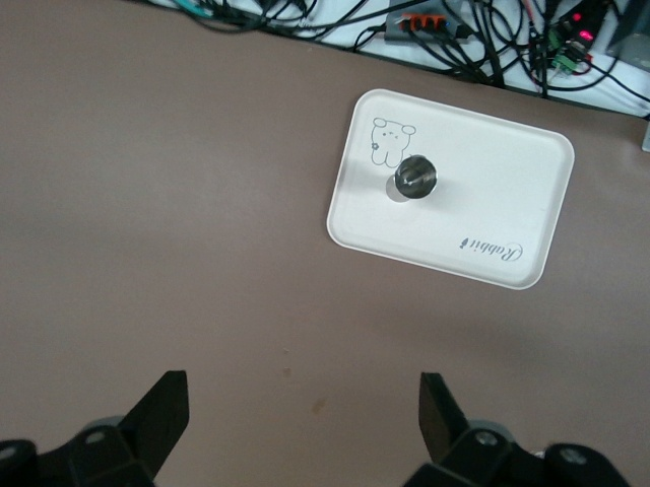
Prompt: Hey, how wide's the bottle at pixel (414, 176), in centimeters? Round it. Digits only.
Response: 5

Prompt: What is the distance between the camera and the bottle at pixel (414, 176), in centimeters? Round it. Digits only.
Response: 43

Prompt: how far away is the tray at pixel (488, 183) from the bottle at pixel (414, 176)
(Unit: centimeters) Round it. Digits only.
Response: 17

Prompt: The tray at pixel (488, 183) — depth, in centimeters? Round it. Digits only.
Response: 54

